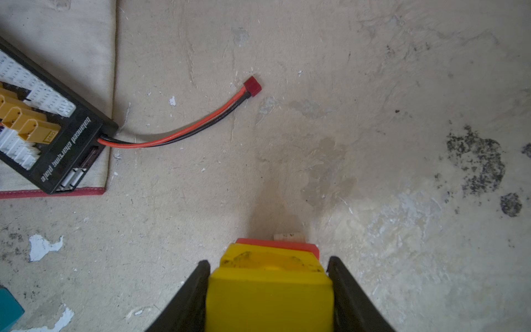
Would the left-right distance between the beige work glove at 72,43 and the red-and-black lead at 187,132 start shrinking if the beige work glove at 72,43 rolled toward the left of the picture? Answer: no
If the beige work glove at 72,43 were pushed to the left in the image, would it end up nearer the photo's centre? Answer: no
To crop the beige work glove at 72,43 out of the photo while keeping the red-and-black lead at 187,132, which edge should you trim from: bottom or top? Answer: top
